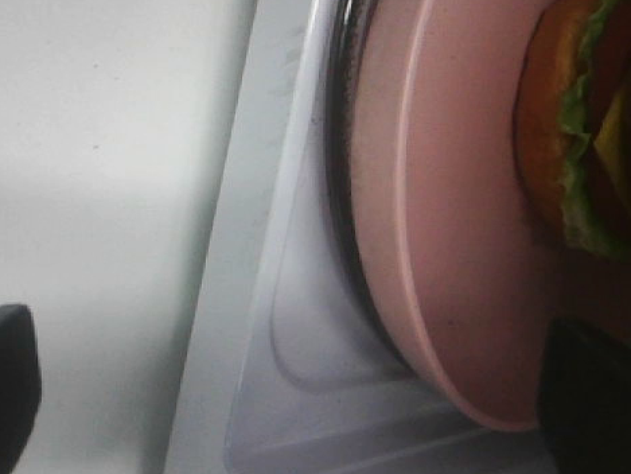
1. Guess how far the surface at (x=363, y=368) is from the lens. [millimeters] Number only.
247
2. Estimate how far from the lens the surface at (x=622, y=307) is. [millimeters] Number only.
320
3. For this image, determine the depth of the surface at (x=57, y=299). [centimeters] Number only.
20.6
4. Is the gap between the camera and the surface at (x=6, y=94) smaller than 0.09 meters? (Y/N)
N
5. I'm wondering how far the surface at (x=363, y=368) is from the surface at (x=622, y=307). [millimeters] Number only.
144
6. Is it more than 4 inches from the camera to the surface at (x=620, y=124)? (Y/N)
Y
